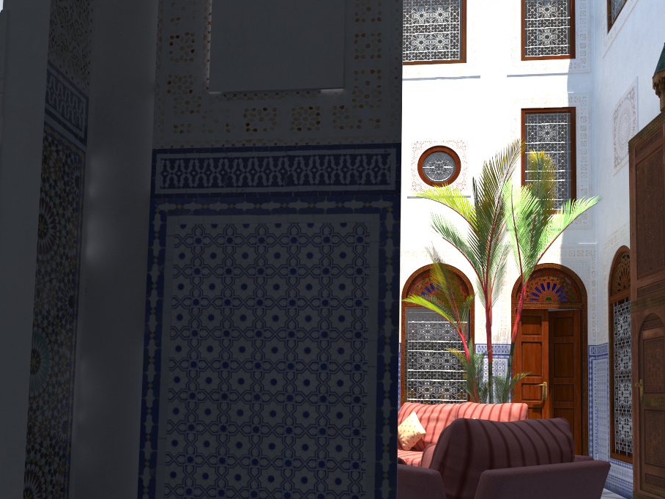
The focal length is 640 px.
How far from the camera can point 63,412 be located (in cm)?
113

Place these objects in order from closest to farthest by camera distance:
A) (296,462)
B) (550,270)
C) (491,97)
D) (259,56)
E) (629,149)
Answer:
(296,462), (259,56), (629,149), (550,270), (491,97)

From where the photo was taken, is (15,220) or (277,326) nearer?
(15,220)

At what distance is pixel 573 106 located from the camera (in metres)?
6.00

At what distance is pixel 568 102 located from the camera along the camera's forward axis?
6012 millimetres

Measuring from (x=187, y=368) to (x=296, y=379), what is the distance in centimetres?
21

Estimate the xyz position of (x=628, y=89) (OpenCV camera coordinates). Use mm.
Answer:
(2229, -1188, 5096)

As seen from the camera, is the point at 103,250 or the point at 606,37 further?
the point at 606,37

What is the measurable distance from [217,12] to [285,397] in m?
0.74

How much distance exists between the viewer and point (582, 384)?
5.48 meters

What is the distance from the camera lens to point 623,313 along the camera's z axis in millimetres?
5218

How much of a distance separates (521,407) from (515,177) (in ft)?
8.15

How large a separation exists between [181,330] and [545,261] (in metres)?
5.03

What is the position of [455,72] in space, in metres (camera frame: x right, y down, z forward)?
(1.13, -1.59, 6.19)

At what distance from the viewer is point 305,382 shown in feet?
3.71

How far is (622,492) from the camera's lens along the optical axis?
4.67 m

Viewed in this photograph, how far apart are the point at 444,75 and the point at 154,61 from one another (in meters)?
5.21

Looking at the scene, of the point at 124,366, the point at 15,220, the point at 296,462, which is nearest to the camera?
the point at 15,220

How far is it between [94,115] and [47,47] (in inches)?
12.2

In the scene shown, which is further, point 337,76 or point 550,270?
point 550,270

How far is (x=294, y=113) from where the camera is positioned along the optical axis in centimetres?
125

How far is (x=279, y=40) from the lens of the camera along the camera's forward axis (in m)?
1.27

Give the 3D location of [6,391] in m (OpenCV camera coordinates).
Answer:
(-0.47, 0.20, 0.89)
